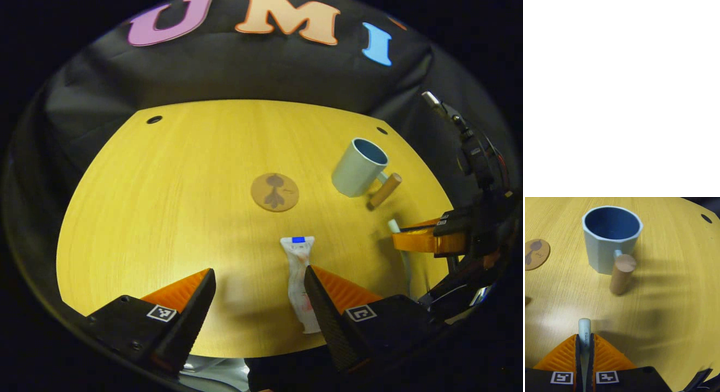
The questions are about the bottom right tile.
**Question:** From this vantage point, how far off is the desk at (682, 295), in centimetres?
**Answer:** 23.3 centimetres or so.

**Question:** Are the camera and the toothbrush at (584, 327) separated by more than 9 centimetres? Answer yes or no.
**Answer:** Yes.

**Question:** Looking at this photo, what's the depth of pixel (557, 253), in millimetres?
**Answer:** Approximately 216 millimetres.

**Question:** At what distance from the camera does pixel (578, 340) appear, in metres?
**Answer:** I'd say 0.118 metres.

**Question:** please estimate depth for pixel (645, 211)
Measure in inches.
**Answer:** I'd estimate 11.4 inches.

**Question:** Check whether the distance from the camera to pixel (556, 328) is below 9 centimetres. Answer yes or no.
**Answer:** No.

